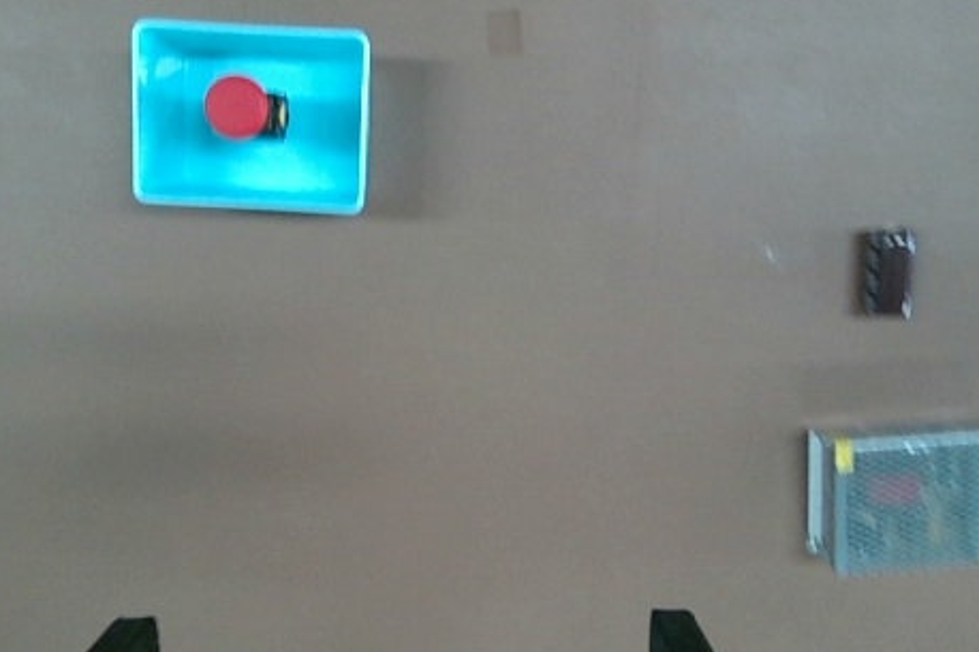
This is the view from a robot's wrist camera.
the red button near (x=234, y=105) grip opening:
1.5 inches
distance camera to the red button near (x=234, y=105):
19.8 inches
